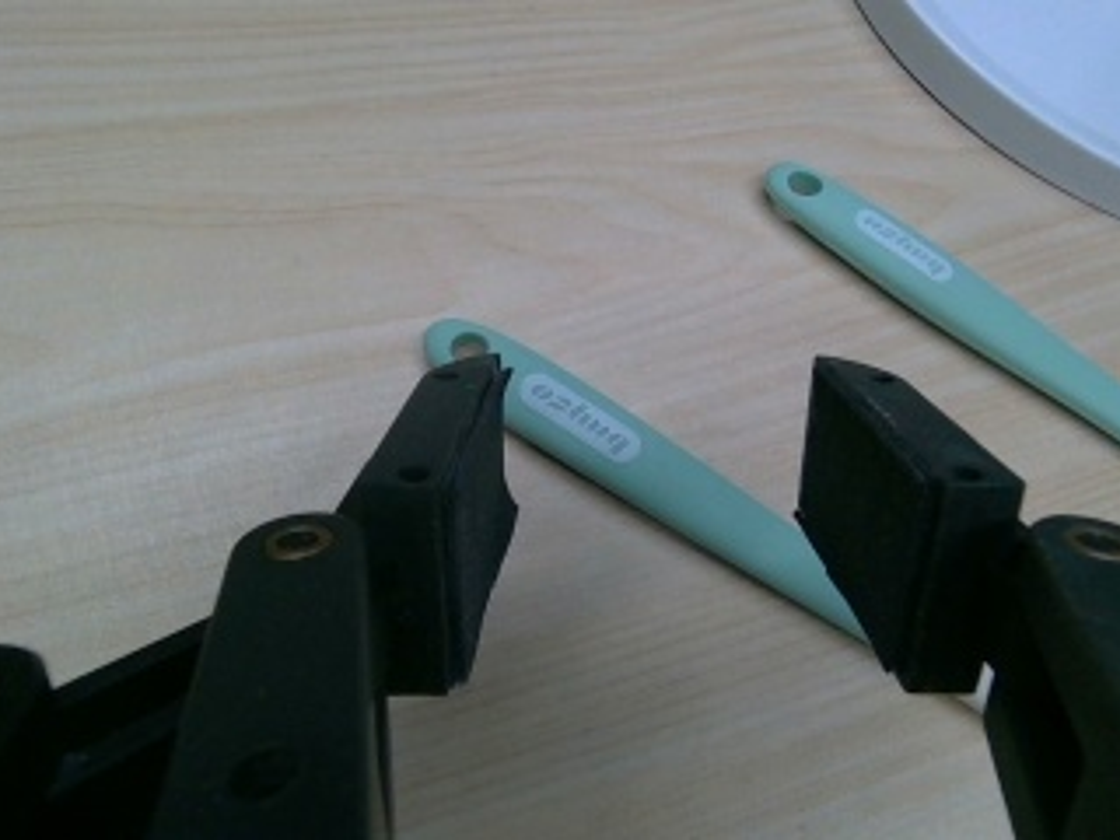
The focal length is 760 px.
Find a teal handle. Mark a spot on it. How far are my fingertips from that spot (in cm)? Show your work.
Where the fingertips would meet: pixel (676, 434), depth ~ 11.2 cm
Teal handle: pixel (568, 421), depth ~ 13.8 cm
Ahead = object depth - fingertip depth = 13.8 - 11.2 = 2.6 cm
Right of the fingertips ~ -1.7 cm
Down from the fingertips ~ -0.2 cm
Distance = sqrt(ahead**2 + right**2 + down**2) = sqrt(2.6**2 + (-1.7)**2 + (-0.2)**2) = 3.1 cm
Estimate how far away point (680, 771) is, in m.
0.12
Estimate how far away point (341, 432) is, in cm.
13.7
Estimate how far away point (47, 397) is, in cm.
13.1
